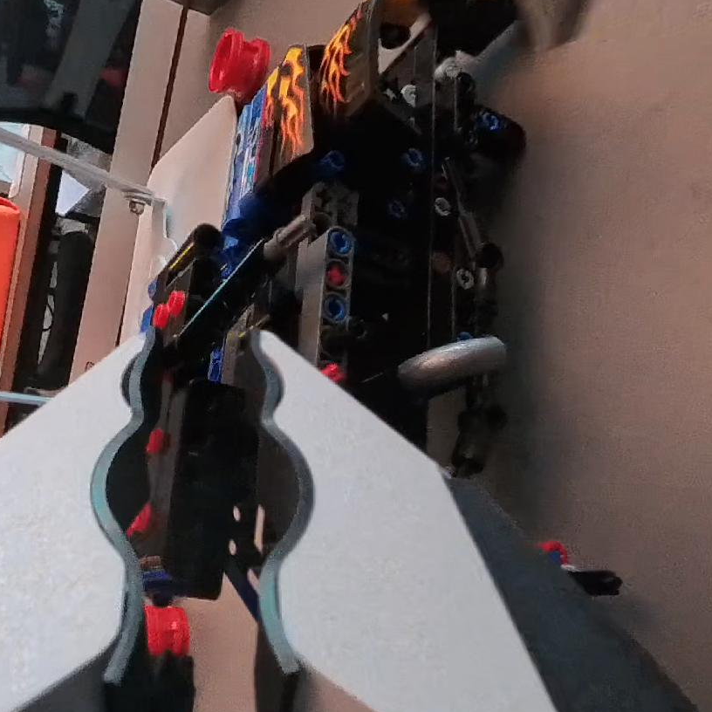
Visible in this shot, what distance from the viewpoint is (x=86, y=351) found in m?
0.614

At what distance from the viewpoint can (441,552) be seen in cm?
8.6

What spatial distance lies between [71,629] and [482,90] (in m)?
0.196

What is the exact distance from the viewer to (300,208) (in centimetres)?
17.2

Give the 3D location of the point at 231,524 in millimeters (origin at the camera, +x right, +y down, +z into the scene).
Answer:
(-26, 34, 137)

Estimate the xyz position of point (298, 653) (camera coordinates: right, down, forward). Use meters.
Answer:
(-0.006, 0.030, 0.069)

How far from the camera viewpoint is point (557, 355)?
17.9 cm

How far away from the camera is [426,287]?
0.168m

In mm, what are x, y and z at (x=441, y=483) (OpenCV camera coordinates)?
(10, 18, 97)

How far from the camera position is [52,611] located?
0.223 feet

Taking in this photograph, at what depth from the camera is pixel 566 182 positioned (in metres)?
0.188

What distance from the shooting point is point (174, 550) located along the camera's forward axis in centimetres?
12.7

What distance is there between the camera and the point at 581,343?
6.83 inches
